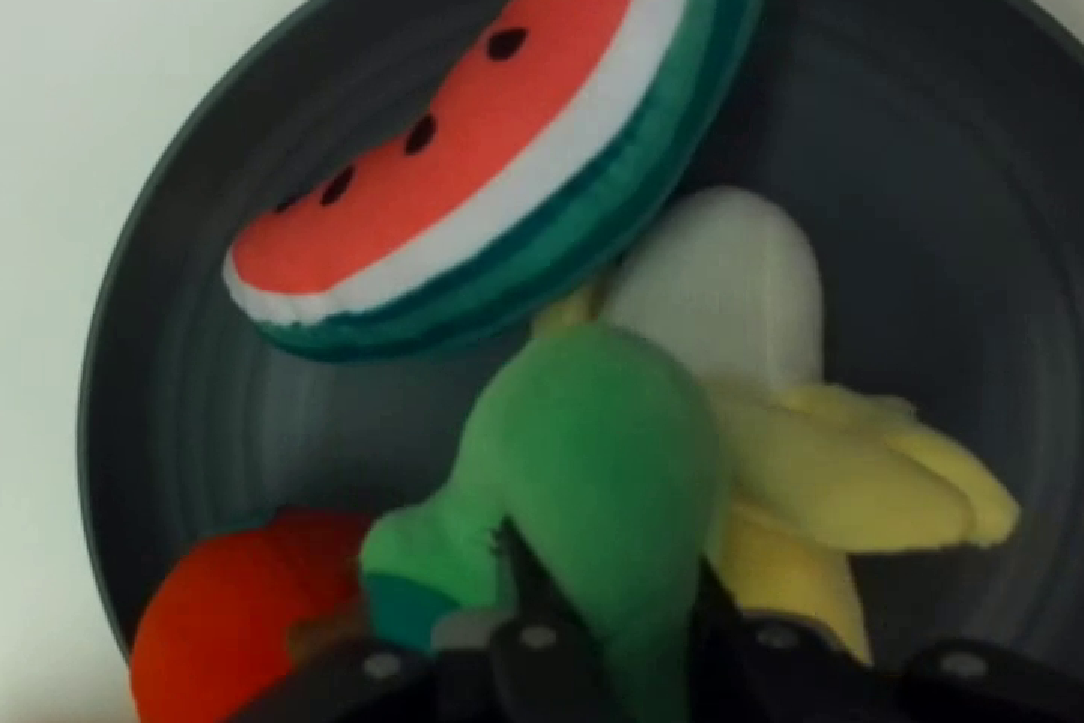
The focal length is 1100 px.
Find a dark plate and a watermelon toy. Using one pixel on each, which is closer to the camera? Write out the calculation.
Dark plate: pixel (932, 125), depth: about 24.1 cm
Watermelon toy: pixel (465, 223), depth: about 20.6 cm
Compare the depths: 20.6 < 24.1
Closer: watermelon toy
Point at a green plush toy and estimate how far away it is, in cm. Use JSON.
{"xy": [593, 466], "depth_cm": 15.4}
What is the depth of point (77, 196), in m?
0.284
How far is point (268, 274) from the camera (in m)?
0.236
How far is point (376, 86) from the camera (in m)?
0.250
